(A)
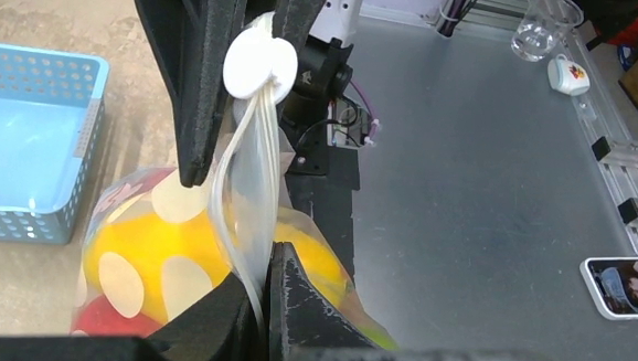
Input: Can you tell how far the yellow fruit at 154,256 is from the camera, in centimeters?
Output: It's roughly 15.8 centimetres from the lens.
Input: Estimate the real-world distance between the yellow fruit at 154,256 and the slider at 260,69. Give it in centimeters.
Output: Roughly 8.5 centimetres.
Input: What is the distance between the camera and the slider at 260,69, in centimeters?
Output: Looks like 10.5 centimetres.
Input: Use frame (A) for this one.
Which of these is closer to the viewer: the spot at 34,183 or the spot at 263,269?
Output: That would be the spot at 263,269.
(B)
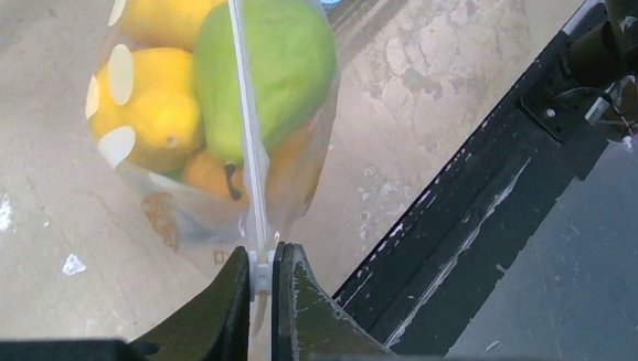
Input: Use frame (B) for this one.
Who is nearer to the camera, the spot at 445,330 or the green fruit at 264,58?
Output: The nearer one is the green fruit at 264,58.
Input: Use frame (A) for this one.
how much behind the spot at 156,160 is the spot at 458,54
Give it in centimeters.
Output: The spot at 458,54 is 25.3 centimetres farther back.
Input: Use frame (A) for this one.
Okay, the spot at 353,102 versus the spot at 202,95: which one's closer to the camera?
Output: I'd say the spot at 202,95.
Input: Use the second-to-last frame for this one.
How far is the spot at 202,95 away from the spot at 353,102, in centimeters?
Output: Roughly 58.8 centimetres.
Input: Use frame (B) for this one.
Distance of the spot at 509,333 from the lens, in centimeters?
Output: Close to 46.4 centimetres.
